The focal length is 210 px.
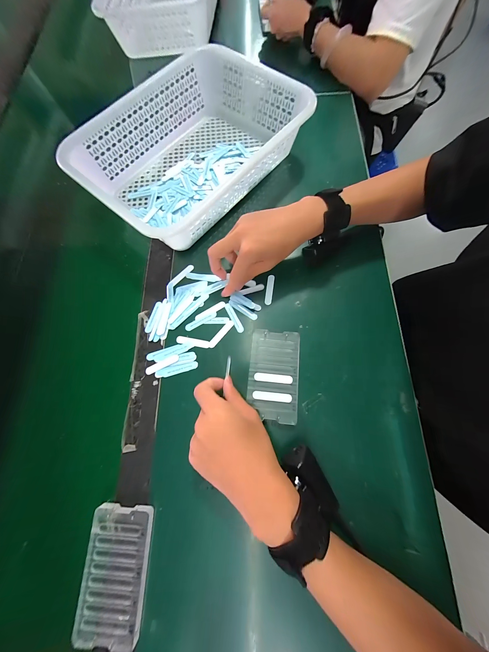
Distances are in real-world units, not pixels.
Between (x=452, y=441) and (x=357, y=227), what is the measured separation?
30.1 centimetres

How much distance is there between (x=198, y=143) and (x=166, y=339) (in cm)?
40.8

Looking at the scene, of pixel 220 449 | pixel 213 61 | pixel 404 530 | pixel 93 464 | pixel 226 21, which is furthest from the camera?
pixel 226 21

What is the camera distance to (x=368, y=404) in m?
0.286

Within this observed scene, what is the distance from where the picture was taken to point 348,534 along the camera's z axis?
0.794ft

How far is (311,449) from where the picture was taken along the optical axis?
27.4 centimetres

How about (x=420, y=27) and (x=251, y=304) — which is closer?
(x=251, y=304)

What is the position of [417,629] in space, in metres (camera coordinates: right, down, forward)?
(0.138, 0.242, 0.169)

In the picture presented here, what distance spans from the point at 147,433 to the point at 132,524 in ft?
0.313

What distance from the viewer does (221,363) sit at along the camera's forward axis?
0.309 m

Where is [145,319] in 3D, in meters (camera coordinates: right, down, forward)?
(-0.154, -0.009, 0.332)

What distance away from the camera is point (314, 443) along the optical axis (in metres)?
0.276

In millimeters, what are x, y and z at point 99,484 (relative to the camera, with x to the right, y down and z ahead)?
(-325, 356, 478)

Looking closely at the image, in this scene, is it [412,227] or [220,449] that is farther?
[412,227]

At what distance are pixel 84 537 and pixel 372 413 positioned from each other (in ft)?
1.750

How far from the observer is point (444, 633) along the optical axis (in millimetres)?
180

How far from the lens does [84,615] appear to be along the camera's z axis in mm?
227

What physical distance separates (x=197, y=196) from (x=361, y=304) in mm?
333

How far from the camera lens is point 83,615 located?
0.228 metres

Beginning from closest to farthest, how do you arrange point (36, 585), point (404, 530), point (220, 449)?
1. point (220, 449)
2. point (404, 530)
3. point (36, 585)

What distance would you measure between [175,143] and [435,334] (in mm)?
556

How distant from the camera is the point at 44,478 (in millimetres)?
442
